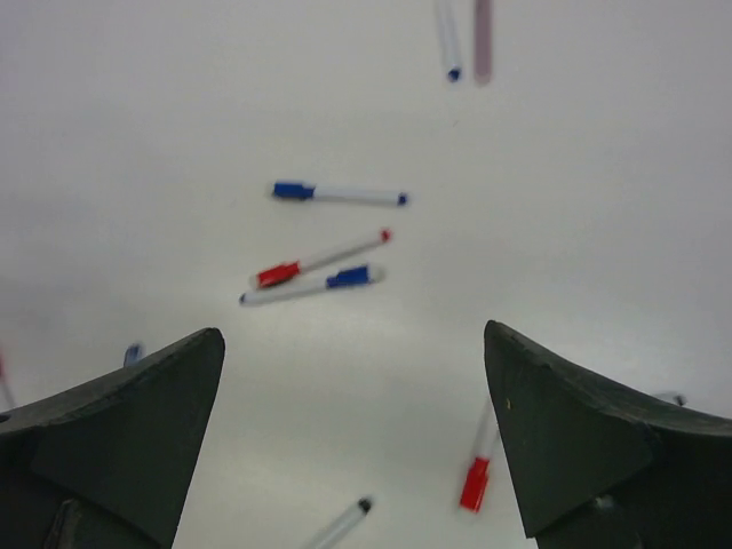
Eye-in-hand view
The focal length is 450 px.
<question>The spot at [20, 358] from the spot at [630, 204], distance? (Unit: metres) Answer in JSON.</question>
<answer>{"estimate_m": 0.497}</answer>
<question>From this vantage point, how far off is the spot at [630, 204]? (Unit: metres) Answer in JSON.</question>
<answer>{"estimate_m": 0.302}</answer>
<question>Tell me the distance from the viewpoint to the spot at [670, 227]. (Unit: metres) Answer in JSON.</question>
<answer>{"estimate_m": 0.295}</answer>
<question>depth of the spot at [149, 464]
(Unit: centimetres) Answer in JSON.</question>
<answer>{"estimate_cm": 9.9}</answer>
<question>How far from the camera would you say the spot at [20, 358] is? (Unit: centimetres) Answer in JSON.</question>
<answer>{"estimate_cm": 38.3}</answer>
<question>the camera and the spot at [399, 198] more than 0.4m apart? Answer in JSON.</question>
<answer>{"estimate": false}</answer>
